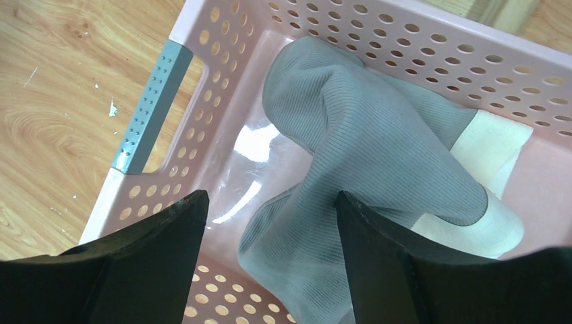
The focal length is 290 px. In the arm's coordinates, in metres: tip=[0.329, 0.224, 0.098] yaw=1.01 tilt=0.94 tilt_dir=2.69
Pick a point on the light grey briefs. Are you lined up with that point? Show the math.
Light grey briefs: at (378, 155)
Where the gripper would land if it went straight down: (291, 192)
Gap right in the image ≈ 0.053 m
Gap up in the image ≈ 0.023 m
Image right, in the arm's axes = (cos(yaw), sin(yaw)) = (cos(1.01), sin(1.01)) = (0.532, 0.847)
Image up, in the arm's axes = (-sin(yaw), cos(yaw)) = (-0.847, 0.532)
Move = gap right × image right + gap up × image up = 0.053 × (0.532, 0.847) + 0.023 × (-0.847, 0.532) = (0.009, 0.057) m
Target = tip + move = (0.329, 0.224) + (0.009, 0.057) = (0.338, 0.281) m
Length of the move = √(0.009² + 0.057²) = 0.058 m
Lined up (within 0.02 m)? 0.058 ≥ 0.02, so no
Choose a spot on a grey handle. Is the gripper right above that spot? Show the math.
Grey handle: at (152, 101)
Where the gripper would land if it went straight down: (291, 192)
Gap right in the image ≈ -0.068 m
Gap up in the image ≈ 0.053 m
Image right, in the arm's axes = (cos(yaw), sin(yaw)) = (cos(1.01), sin(1.01)) = (0.532, 0.847)
Image up, in the arm's axes = (-sin(yaw), cos(yaw)) = (-0.847, 0.532)
Move = gap right × image right + gap up × image up = -0.068 × (0.532, 0.847) + 0.053 × (-0.847, 0.532) = (-0.081, -0.029) m
Target = tip + move = (0.329, 0.224) + (-0.081, -0.029) = (0.248, 0.195) m
Length of the move = √((-0.081)² + (-0.029)²) = 0.086 m
Lined up (within 0.02 m)? 0.086 ≥ 0.02, so no
